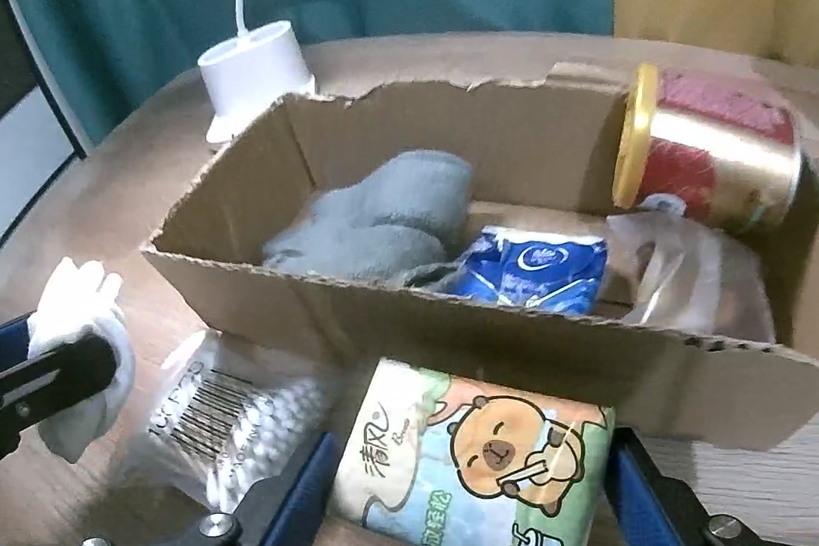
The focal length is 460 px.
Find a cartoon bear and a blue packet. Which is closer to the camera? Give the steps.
Cartoon bear: pixel (506, 450), depth ~ 10.1 cm
Blue packet: pixel (510, 265), depth ~ 18.3 cm
Depths: 10.1 < 18.3
Closer to the camera: cartoon bear
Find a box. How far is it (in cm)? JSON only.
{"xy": [539, 145], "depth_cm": 20.2}
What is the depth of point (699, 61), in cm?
34.2
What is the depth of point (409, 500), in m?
0.10
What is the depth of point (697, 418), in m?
0.13
